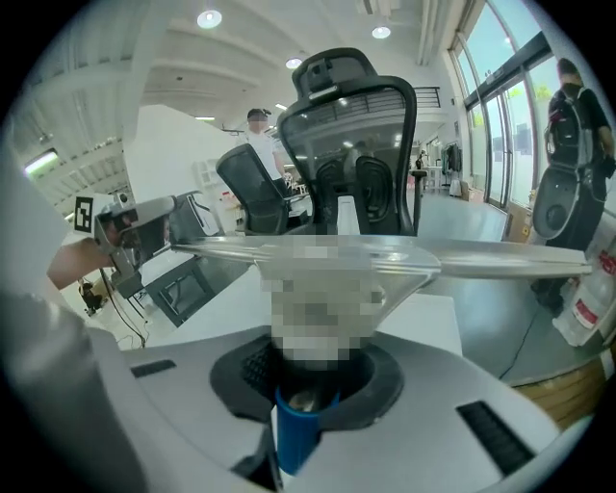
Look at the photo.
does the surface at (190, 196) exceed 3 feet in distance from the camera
yes
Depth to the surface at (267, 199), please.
approx. 2.8 feet
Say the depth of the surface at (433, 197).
approx. 10.6 feet
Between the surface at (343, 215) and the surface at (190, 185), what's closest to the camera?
the surface at (343, 215)
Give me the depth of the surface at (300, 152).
approx. 1.8 feet
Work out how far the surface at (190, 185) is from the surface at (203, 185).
approx. 1.1 feet
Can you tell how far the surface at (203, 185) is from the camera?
approx. 9.6 feet
